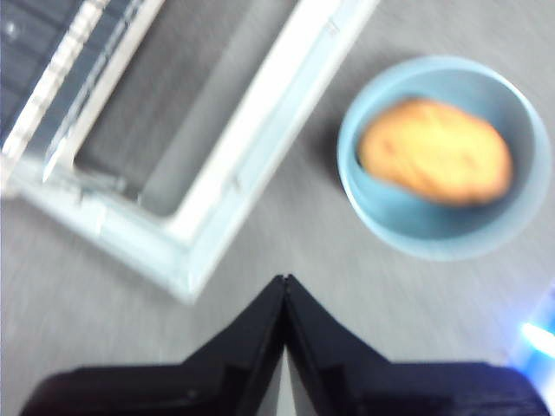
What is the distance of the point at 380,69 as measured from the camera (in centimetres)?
30.5

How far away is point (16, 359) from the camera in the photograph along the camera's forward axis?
13.33 inches

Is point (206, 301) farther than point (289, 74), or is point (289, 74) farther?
point (206, 301)

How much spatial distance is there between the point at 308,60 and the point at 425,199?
0.419ft

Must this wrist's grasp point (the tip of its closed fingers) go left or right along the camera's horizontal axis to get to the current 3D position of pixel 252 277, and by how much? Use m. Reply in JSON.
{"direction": "left", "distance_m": 0.026}

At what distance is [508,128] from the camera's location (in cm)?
25.8

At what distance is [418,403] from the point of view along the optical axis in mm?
52

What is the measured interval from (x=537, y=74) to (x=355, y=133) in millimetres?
148

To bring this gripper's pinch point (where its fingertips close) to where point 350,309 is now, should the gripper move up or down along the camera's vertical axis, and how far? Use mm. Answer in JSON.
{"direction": "down", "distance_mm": 49}

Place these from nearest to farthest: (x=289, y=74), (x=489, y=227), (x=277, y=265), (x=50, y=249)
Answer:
(x=489, y=227), (x=289, y=74), (x=277, y=265), (x=50, y=249)

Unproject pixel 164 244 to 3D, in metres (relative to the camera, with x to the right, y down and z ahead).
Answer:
(-0.084, 0.025, 0.276)

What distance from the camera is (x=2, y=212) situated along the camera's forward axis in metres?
0.339

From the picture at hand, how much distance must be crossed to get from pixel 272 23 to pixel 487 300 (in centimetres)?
27.0

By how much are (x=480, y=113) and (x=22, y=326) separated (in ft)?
1.309

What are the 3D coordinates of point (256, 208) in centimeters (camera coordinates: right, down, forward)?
(-2.2, 0.0, 31.5)

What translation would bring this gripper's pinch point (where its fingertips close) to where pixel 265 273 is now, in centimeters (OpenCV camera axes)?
(-1.5, 2.2, 19.1)

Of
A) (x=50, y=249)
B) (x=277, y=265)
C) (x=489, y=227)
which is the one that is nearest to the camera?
(x=489, y=227)

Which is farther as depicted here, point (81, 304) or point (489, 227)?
point (81, 304)

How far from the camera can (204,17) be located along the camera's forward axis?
1.046 ft

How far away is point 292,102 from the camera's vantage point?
266 millimetres

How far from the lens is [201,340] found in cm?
32.0

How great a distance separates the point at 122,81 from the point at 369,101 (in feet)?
0.665

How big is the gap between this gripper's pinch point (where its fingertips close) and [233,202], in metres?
0.156

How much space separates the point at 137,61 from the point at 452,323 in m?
0.324

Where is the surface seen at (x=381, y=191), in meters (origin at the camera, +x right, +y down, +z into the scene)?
(0.071, -0.013, 0.287)

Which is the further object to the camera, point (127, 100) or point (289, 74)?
point (127, 100)

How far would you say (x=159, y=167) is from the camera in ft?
1.060
